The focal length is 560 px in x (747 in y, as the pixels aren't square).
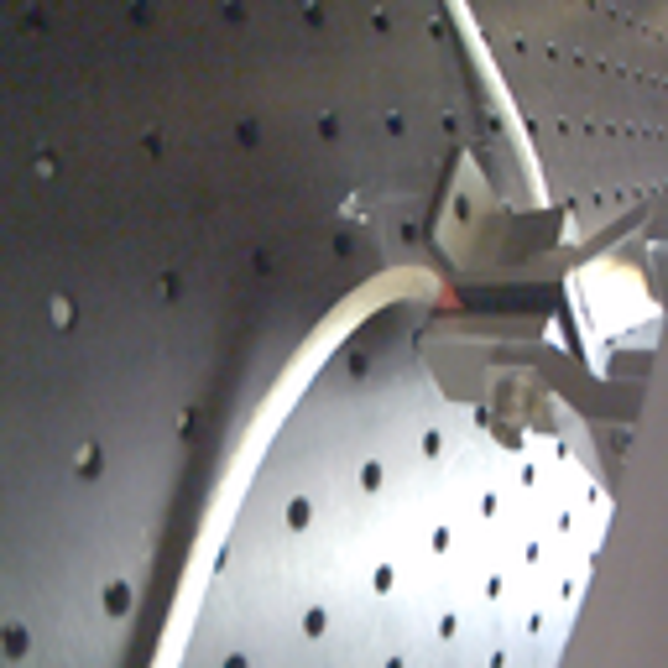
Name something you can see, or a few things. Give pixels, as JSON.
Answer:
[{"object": "cable", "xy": [289, 388]}]

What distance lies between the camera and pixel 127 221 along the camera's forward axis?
115mm

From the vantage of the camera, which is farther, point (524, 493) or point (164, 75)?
point (524, 493)

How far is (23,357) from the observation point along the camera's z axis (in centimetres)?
10.2

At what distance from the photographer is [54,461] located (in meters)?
0.105

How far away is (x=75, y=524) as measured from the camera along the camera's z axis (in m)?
0.107

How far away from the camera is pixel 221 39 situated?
12.7cm

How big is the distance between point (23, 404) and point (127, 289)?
2.9cm

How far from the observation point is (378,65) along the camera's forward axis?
0.155 metres

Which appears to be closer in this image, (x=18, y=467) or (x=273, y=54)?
(x=18, y=467)

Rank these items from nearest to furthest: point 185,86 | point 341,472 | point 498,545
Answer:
point 185,86 → point 341,472 → point 498,545

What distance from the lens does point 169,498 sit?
0.392 ft

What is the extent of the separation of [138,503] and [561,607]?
0.588 ft

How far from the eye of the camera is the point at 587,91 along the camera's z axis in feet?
0.745

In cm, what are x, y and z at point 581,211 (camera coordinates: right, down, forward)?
(10.8, -4.1, 22.0)

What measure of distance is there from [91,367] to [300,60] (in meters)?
0.079

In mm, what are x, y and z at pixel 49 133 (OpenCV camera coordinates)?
(-59, -33, 105)

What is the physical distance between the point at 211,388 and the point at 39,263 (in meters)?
0.044
